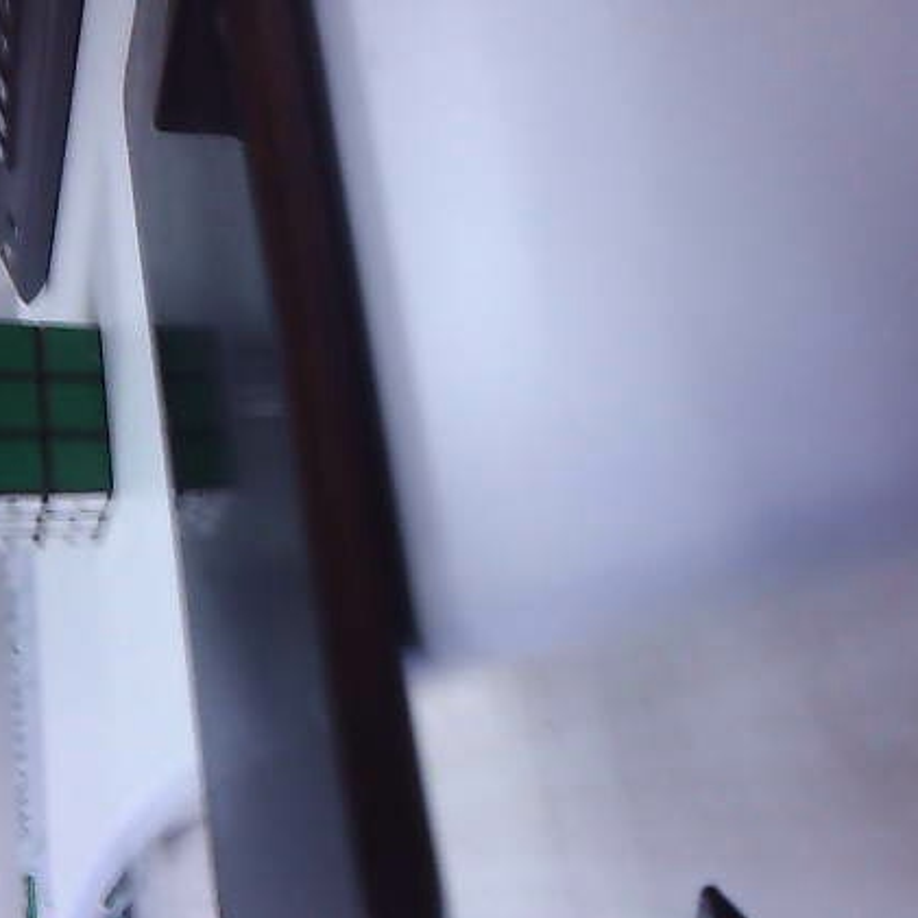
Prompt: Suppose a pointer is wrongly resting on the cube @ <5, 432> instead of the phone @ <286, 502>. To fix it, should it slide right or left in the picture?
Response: right

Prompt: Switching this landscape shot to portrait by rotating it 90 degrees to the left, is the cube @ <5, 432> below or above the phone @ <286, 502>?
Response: below

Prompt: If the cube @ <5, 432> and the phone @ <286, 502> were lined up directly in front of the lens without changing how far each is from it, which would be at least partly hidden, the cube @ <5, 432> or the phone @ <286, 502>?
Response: the cube

